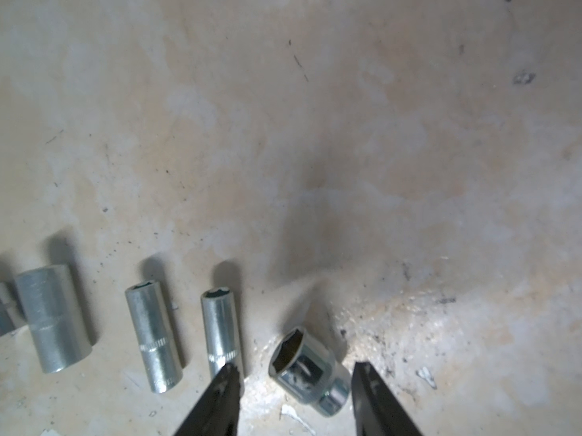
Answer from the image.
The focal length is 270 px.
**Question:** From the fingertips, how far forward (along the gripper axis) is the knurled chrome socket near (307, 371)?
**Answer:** 0.9 centimeters

